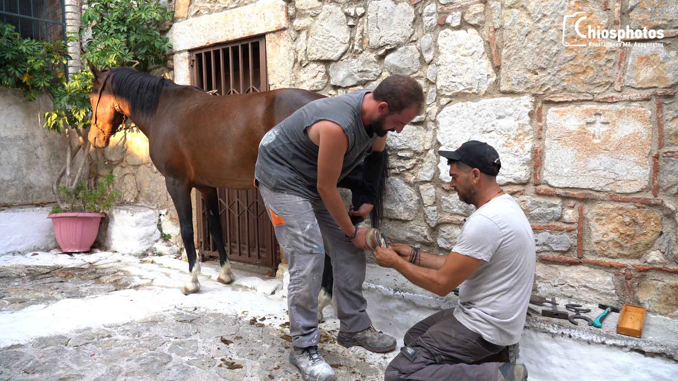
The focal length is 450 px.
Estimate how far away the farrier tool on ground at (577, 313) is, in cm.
255.7
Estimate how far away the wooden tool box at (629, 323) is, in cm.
234.0
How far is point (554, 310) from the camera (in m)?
2.480
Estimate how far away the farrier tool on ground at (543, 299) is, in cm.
269.7
